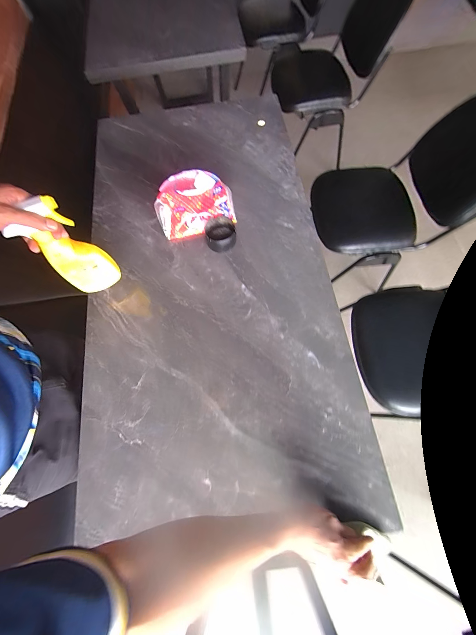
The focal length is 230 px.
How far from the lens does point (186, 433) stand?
0.473 metres

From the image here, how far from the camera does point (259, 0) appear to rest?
1472 mm

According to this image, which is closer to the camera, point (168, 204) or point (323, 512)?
point (323, 512)

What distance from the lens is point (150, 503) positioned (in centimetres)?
43.5

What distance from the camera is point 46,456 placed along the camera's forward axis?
0.413 meters

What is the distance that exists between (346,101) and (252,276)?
137.4cm

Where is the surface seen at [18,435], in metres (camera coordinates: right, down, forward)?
(-0.315, 0.169, 0.328)

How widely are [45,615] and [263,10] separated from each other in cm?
253.2

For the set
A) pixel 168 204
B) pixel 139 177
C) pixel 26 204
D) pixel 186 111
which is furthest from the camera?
pixel 186 111

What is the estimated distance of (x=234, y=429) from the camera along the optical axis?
1.546ft

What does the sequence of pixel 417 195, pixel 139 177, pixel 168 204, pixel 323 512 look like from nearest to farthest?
1. pixel 323 512
2. pixel 168 204
3. pixel 139 177
4. pixel 417 195

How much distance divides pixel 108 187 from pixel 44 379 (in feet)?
1.867

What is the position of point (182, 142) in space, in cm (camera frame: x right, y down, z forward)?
(-17.4, -54.7, 71.7)

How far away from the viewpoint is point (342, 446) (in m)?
0.457

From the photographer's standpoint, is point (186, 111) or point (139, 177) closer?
point (139, 177)

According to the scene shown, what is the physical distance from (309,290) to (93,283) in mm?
495

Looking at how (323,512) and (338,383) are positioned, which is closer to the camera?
(323,512)

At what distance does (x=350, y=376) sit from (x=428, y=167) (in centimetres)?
121.4

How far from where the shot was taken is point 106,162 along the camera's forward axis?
708 millimetres

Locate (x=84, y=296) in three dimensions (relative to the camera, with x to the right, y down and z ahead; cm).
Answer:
(-67.4, -9.4, 100.6)

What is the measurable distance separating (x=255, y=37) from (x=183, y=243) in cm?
198.0

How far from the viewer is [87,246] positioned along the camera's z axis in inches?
17.65

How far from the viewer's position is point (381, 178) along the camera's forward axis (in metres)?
1.101
